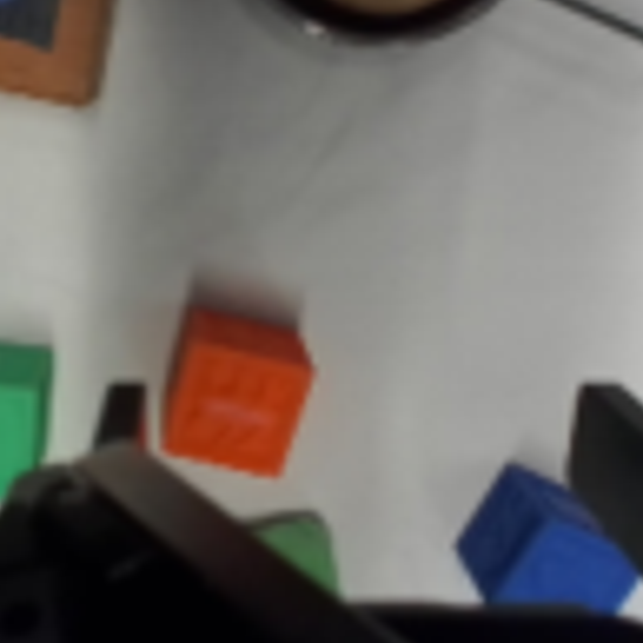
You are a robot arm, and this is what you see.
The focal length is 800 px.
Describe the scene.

Several colourful objects, including cube-like blocks, sit on a pale surface seen from a gripper's camera. Dark gripper parts show along the bottom and sides, and part of a round, dark-rimmed object is at the top edge. The picture is quite blurry.

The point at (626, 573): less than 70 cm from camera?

yes

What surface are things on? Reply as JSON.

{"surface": "smooth, pale grey or white"}

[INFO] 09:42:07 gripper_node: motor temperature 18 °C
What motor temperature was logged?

18 °C

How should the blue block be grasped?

Line the jaws up with two opposite flat sides of the block and close them gently.

